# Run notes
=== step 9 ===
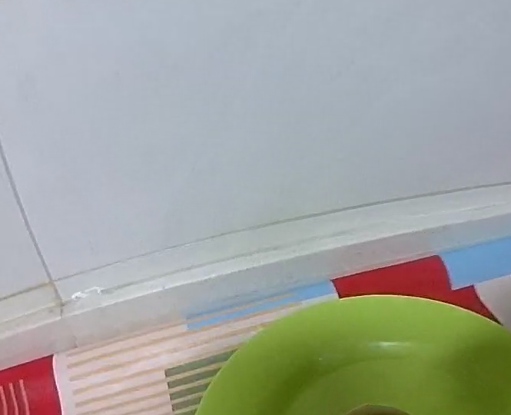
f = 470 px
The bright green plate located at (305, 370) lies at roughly 0.265 metres from the camera.
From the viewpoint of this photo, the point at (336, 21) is 0.255 metres away.
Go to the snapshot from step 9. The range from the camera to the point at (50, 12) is 0.218 metres.
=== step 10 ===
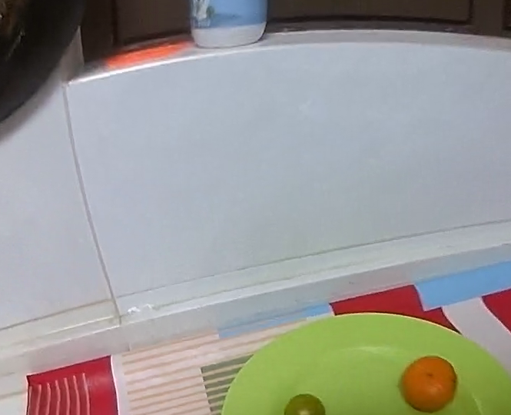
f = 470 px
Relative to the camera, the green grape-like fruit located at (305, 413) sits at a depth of 0.294 metres.
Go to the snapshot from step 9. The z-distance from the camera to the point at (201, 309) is 0.311 metres.
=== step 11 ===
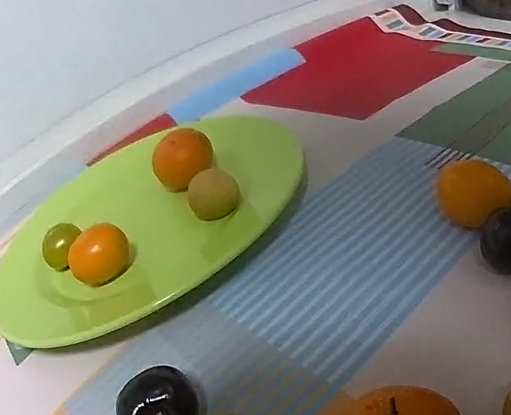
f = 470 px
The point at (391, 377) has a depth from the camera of 0.150 metres.
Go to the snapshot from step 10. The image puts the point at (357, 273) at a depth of 0.416 metres.
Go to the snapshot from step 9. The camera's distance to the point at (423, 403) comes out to 0.236 metres.
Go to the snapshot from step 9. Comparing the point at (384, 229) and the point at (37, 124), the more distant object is the point at (384, 229).
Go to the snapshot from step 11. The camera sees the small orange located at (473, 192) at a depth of 0.188 metres.
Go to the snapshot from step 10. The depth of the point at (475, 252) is 0.433 metres.
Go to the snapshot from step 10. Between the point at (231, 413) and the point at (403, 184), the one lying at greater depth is the point at (403, 184).
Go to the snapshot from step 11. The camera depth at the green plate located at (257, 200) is 0.250 metres.
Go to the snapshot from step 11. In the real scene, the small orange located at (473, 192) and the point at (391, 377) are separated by 0.090 metres, point to point.
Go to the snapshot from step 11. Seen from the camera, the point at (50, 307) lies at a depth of 0.240 metres.
